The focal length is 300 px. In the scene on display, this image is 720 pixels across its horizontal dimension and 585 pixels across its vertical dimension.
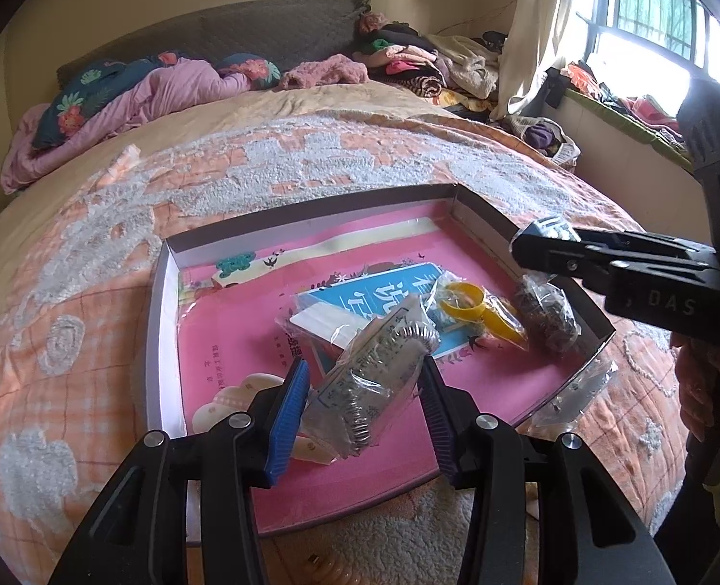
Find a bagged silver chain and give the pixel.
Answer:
(381, 372)

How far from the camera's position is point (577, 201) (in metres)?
0.39

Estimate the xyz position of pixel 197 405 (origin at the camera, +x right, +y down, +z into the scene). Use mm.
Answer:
(-100, 69, 153)

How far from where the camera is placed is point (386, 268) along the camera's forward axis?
0.24 m

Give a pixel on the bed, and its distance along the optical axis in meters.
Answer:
[313,146], 0.464 meters

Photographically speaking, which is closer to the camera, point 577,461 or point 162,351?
point 577,461

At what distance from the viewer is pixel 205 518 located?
0.04 metres

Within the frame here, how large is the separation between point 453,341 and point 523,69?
1.78 metres

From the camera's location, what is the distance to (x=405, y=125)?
57.8 cm

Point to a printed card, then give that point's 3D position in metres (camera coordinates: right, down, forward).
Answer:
(390, 286), at (0.024, -0.005, 0.227)

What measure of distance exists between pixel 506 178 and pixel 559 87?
1627 mm

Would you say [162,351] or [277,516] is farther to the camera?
[162,351]

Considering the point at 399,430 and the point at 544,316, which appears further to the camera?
the point at 544,316

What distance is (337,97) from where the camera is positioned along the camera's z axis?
2.885ft

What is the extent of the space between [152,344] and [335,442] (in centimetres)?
13.0

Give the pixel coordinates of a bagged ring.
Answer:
(464, 300)

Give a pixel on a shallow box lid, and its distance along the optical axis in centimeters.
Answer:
(483,218), 28.0 centimeters

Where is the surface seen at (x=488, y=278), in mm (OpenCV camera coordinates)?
(114, -12, 245)

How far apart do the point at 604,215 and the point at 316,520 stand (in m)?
0.56

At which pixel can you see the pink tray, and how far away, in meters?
[160,324], 0.163 meters

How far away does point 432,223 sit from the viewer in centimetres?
30.0

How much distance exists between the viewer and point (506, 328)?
18.8cm

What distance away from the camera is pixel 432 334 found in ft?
0.38
